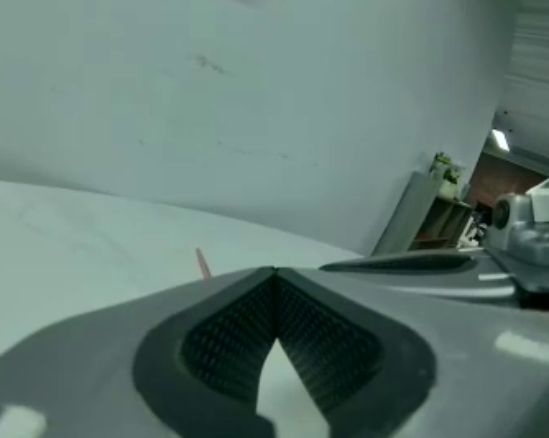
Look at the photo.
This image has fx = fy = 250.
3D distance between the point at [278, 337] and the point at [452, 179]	124.2 cm
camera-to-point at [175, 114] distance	42.6 cm
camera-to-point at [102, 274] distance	30.4 cm
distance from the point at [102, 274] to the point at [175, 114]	30.6 cm
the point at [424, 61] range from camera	69.2 cm
